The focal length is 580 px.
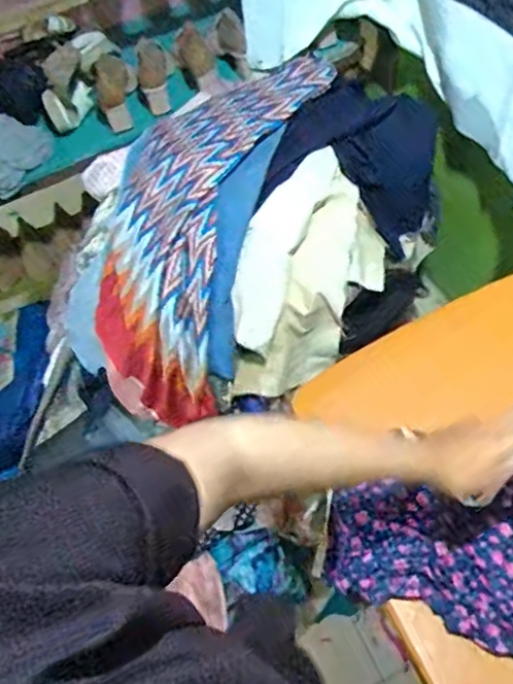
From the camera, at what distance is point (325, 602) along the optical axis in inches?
49.99

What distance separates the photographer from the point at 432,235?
4.162 ft

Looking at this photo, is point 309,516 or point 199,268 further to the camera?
point 309,516

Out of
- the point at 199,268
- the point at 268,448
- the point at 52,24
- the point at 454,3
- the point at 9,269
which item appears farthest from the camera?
the point at 9,269

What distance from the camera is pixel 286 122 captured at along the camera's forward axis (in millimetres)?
980

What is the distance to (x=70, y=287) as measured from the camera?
1.176 m

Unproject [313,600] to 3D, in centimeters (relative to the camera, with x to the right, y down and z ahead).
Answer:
(12.2, 54.6, 127.5)

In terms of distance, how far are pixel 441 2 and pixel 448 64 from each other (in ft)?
0.368

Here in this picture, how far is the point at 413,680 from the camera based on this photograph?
3.971 ft

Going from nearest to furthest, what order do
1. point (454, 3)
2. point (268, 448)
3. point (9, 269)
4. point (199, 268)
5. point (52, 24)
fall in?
point (268, 448), point (199, 268), point (454, 3), point (52, 24), point (9, 269)

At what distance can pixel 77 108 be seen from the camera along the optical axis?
126.0 cm

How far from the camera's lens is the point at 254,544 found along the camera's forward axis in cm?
130.4

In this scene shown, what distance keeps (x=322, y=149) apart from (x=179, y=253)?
296 mm

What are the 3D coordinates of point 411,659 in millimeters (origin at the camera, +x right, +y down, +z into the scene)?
(319, 650, 1234)

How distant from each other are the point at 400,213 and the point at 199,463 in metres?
0.809

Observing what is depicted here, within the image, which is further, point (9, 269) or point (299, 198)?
point (9, 269)

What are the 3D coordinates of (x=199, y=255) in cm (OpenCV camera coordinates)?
(-9.1, -13.8, 92.5)

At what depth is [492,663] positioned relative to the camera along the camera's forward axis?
1.287 metres

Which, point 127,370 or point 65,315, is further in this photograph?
point 65,315

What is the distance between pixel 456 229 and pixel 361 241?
0.494m

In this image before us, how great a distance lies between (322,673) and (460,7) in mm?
1330

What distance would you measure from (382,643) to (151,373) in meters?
0.749

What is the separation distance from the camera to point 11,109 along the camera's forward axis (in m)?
1.209
